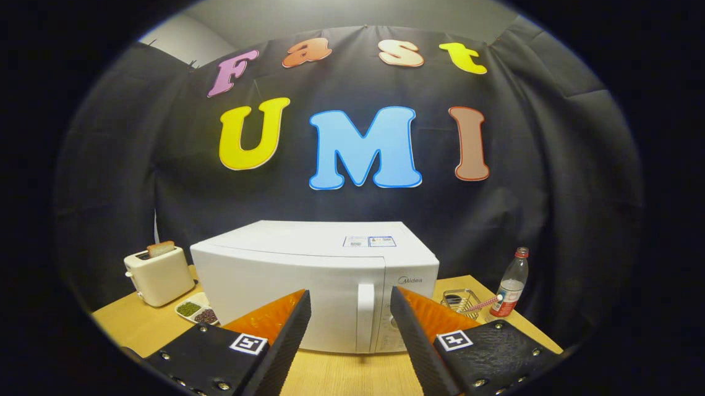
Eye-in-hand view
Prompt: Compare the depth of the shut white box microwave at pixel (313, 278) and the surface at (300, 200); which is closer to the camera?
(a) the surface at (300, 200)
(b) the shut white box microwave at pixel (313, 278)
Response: (b) the shut white box microwave at pixel (313, 278)

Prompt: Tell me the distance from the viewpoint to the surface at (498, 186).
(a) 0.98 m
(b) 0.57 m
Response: (b) 0.57 m

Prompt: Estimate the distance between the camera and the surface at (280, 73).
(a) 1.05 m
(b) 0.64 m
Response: (b) 0.64 m

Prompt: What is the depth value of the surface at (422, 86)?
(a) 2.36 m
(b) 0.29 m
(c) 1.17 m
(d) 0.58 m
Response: (d) 0.58 m

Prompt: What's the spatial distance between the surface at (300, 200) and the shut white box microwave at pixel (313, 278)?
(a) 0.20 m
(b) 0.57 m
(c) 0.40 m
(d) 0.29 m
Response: (c) 0.40 m

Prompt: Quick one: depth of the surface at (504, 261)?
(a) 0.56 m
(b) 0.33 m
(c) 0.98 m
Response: (a) 0.56 m

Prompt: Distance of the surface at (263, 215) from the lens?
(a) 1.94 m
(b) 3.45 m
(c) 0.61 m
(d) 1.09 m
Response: (c) 0.61 m

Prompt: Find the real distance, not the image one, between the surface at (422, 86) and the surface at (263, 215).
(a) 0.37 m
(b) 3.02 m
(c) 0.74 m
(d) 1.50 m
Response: (c) 0.74 m

